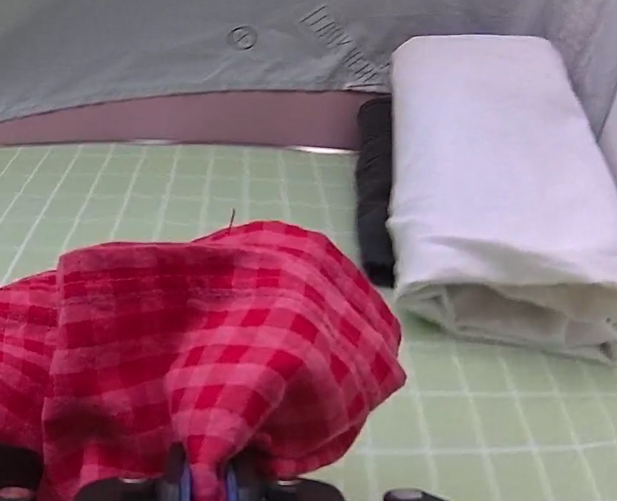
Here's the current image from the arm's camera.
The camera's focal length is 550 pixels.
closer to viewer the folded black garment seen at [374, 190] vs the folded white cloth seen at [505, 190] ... folded white cloth
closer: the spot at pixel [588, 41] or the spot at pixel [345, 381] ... spot at pixel [345, 381]
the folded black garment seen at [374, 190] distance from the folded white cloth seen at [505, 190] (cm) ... 13.2
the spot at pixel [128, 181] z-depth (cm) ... 53.1
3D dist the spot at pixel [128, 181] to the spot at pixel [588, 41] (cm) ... 52.9
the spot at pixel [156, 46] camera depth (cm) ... 58.1
